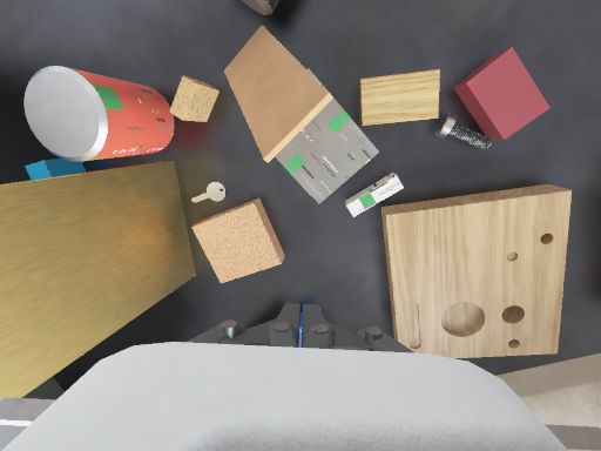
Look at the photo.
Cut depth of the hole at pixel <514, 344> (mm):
10 mm
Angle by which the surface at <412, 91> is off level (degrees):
0°
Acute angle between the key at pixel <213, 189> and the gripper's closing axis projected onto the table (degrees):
13°
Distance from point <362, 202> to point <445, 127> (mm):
107 mm
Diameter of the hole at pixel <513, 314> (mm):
23 mm
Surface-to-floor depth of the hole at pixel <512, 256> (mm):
4 mm
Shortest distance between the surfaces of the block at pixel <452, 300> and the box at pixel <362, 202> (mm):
12 mm
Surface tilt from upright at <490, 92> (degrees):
90°
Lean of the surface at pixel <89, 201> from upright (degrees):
12°
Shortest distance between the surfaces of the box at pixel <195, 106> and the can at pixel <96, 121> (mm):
24 mm
